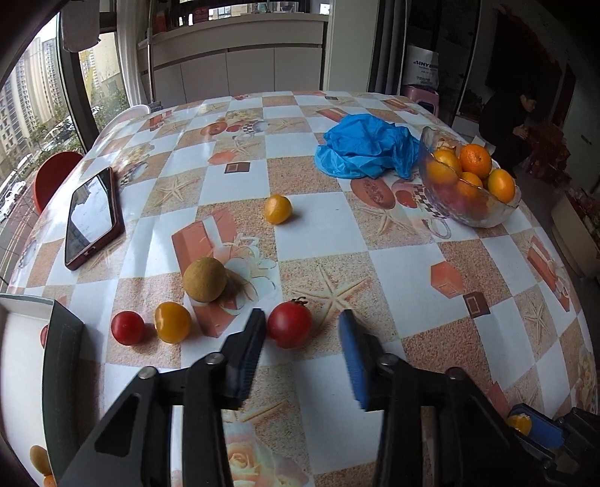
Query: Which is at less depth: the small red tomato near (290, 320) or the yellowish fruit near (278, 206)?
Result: the small red tomato
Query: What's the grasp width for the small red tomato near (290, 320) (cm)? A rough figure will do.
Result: 2 centimeters
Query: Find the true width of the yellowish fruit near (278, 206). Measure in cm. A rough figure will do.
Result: 2 centimeters
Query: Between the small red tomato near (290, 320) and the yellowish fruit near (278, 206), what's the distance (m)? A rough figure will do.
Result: 0.08 meters
